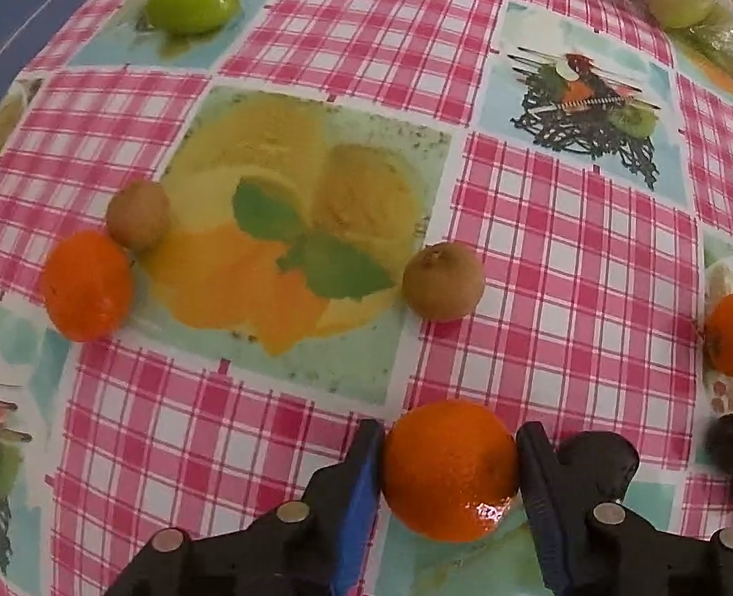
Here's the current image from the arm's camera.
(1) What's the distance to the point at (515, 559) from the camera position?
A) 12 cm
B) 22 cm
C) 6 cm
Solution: A
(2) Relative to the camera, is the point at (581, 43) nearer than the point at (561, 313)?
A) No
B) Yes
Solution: A
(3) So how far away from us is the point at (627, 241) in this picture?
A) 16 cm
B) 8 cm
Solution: A
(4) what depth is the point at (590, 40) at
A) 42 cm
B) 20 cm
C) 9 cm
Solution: B
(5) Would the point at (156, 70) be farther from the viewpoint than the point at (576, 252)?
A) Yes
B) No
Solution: A
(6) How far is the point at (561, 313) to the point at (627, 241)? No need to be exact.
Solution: 5 cm
